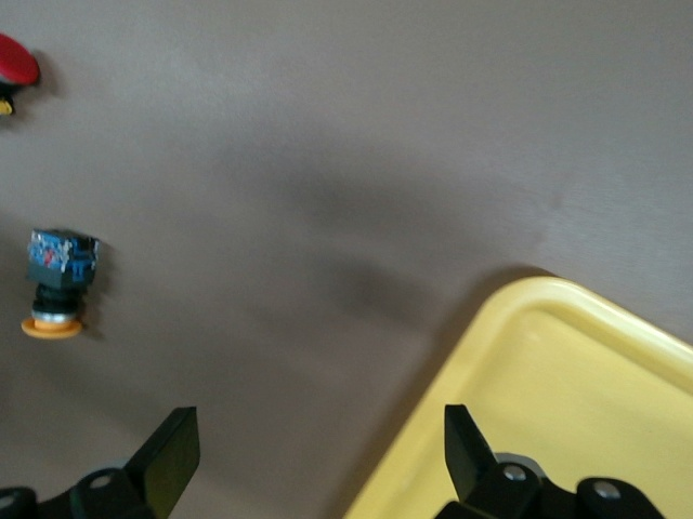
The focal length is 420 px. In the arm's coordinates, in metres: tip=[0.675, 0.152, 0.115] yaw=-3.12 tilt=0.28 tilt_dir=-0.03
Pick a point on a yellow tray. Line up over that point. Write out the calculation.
Yellow tray: pixel (571, 384)
Spot straight below the gripper: (380, 334)
Gap right in the image ≈ 0.115 m
Gap up in the image ≈ -0.022 m
Image right, in the arm's axes = (cos(yaw), sin(yaw)) = (cos(-3.12), sin(-3.12)) = (-1.000, -0.022)
Image up, in the arm's axes = (-sin(yaw), cos(yaw)) = (0.022, -1.000)
Move = gap right × image right + gap up × image up = 0.115 × (-1.000, -0.022) + (-0.022) × (0.022, -1.000) = (-0.115, 0.019) m
Target = tip + move = (0.675, 0.152) + (-0.115, 0.019) = (0.560, 0.171) m
Distance to move = √((-0.115)² + 0.019²) = 0.117 m
Already lined up (within 0.02 m)? 0.117 ≥ 0.02, so no
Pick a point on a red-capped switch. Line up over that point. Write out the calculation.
Red-capped switch: pixel (20, 64)
Spot straight below the gripper: (380, 334)
Gap right in the image ≈ -0.269 m
Gap up in the image ≈ 0.193 m
Image right, in the arm's axes = (cos(yaw), sin(yaw)) = (cos(-3.12), sin(-3.12)) = (-1.000, -0.022)
Image up, in the arm's axes = (-sin(yaw), cos(yaw)) = (0.022, -1.000)
Move = gap right × image right + gap up × image up = -0.269 × (-1.000, -0.022) + 0.193 × (0.022, -1.000) = (0.273, -0.187) m
Target = tip + move = (0.675, 0.152) + (0.273, -0.187) = (0.948, -0.035) m
Distance to move = √(0.273² + (-0.187)²) = 0.331 m
Already lined up (within 0.02 m)? 0.331 ≥ 0.02, so no
